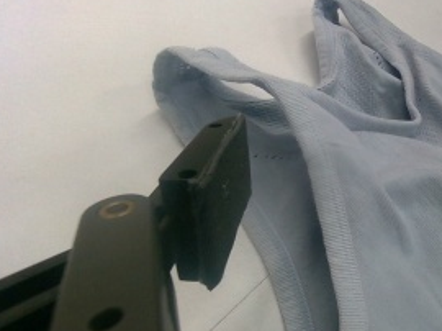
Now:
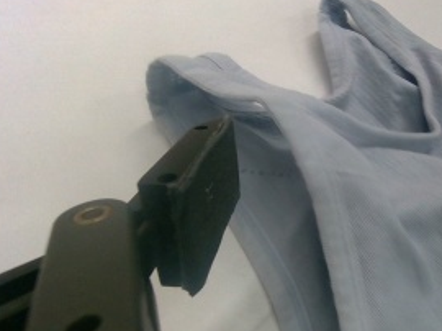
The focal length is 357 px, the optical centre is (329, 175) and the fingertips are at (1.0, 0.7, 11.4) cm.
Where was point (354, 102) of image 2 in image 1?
[340, 91]
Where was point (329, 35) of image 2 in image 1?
[321, 28]
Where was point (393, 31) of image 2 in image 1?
[382, 29]
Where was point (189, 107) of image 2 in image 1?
[188, 96]
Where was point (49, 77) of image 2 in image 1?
[60, 71]
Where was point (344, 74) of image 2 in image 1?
[332, 65]
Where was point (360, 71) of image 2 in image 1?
[348, 64]
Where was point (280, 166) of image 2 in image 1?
[273, 149]
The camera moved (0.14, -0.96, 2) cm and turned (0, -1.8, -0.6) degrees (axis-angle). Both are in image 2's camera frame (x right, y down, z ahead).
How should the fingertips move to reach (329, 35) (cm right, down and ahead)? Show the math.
Same point in image 1: (321, 28)
Lens distortion: small
Without the rotation = (321, 28) rotated by (0, 1.8, 0.6) degrees = (334, 28)
Disparity in y = 28 − 35 = -7 px, too small to triangulate
Estimated depth ≈ 25.8 cm
Right of the camera = (x − centre x) × depth ÷ focal length = (329 − 329) × 25.8 ÷ 357 = 0.0 cm
Down from the camera = (y − centre y) × depth ÷ focal length = (35 − 175) × 25.8 ÷ 357 = -10.1 cm
Offset = (right, down, depth) − fingertips = (0.0, -10.1, 25.8) − (1.0, 0.7, 11.4) = (-1.0, -10.8, 14.4) cm
Would closing now pinch that exact spot? no
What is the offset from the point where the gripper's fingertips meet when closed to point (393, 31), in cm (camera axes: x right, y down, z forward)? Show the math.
Same point in image 1: (382, 29)
Lens distortion: small
Without the rotation = (382, 29) rotated by (0, 1.8, 0.6) degrees = (395, 29)
Disparity in x = 395 − 393 = 2 px, too small to triangulate
Estimated depth ≈ 27.1 cm
Right of the camera = (x − centre x) × depth ÷ focal length = (393 − 329) × 27.1 ÷ 357 = 4.9 cm
Down from the camera = (y − centre y) × depth ÷ focal length = (31 − 175) × 27.1 ÷ 357 = -10.9 cm
Offset = (right, down, depth) − fingertips = (4.9, -10.9, 27.1) − (1.0, 0.7, 11.4) = (3.9, -11.6, 15.7) cm
Would closing now pinch that exact spot? no
